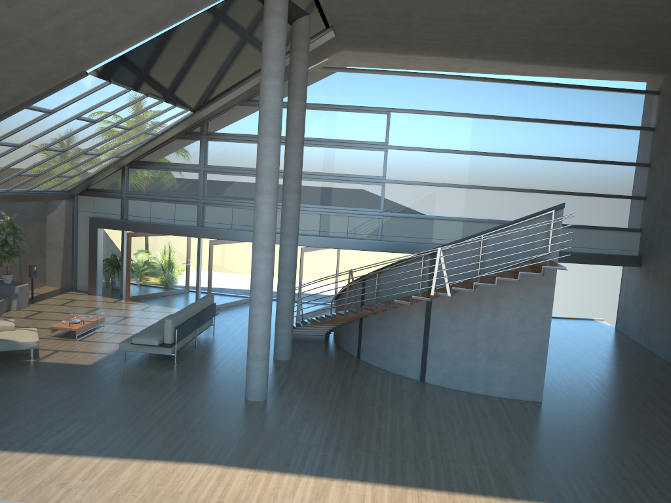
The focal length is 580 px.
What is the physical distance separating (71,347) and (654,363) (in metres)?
13.1

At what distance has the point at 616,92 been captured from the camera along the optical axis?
15542mm

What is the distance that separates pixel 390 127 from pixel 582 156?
5.29 metres

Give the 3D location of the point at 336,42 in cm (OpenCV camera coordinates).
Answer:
(2, -508, 1409)

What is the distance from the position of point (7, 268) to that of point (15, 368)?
5.33 m

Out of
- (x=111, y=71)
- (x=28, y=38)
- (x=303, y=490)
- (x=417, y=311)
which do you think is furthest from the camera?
(x=417, y=311)

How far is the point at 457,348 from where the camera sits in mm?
10888

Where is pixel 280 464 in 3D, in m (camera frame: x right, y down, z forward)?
(-0.73, 2.81, 7.66)

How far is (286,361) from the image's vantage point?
1198cm

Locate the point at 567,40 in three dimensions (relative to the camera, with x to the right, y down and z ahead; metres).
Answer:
(5.02, -4.58, 12.59)

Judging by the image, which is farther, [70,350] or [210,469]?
[70,350]

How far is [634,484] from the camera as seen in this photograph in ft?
25.4

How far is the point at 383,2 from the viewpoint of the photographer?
35.6 feet

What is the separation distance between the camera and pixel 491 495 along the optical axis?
285 inches

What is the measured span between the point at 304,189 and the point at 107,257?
800cm

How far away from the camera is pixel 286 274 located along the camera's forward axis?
38.9 feet

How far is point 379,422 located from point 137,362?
5.06 metres

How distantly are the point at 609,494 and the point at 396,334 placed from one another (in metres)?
4.96

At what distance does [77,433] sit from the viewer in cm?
818

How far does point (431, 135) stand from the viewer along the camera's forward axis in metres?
15.4

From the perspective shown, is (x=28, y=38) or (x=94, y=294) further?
(x=94, y=294)

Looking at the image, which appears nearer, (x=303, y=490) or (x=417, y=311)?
(x=303, y=490)

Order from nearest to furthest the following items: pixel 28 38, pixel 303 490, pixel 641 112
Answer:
pixel 303 490, pixel 28 38, pixel 641 112
